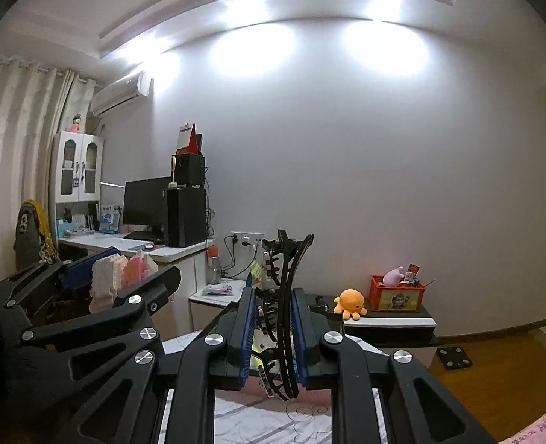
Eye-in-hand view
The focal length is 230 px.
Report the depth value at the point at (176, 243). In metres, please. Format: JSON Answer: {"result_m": 1.32}
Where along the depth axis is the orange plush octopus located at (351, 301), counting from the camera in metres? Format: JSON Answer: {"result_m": 1.15}
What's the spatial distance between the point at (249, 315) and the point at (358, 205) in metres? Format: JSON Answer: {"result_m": 1.41}
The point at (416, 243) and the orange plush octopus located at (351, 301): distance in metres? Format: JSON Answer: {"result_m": 0.62}
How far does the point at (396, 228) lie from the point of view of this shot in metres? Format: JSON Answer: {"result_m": 1.34}
